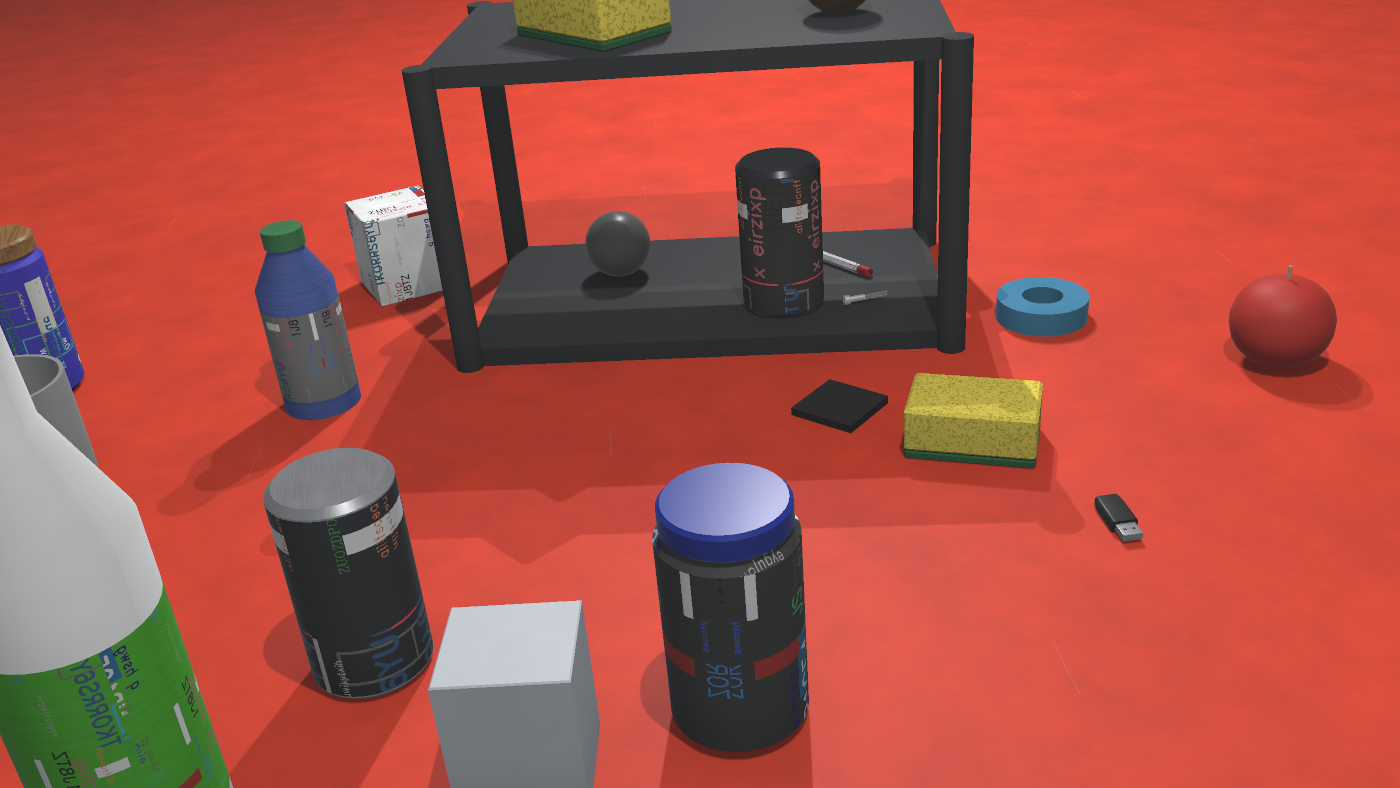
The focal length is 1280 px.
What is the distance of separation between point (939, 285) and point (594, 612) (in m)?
0.39

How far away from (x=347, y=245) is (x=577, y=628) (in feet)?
2.59

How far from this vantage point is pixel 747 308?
1.04 metres

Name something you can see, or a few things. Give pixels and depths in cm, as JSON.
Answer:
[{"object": "box", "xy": [394, 245], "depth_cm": 112.2}, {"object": "USB stick", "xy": [1118, 517], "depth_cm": 76.2}]

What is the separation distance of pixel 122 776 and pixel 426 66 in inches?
21.82

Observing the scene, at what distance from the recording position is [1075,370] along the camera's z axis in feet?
3.09

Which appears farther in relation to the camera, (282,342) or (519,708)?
(282,342)

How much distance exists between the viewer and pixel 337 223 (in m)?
1.34

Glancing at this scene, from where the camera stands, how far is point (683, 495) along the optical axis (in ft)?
1.95

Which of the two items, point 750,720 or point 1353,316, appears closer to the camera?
point 750,720

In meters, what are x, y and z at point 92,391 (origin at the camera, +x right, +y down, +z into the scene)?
(-0.492, -0.002, 1.033)

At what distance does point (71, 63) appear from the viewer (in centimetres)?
211.7

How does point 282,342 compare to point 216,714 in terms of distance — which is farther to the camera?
point 282,342

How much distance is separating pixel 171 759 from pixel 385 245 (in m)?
0.65

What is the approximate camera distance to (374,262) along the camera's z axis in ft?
3.67

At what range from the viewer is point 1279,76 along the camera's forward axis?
1.55 m

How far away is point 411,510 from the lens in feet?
2.76

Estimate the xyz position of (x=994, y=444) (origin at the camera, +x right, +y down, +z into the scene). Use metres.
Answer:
(0.191, 0.033, 0.829)
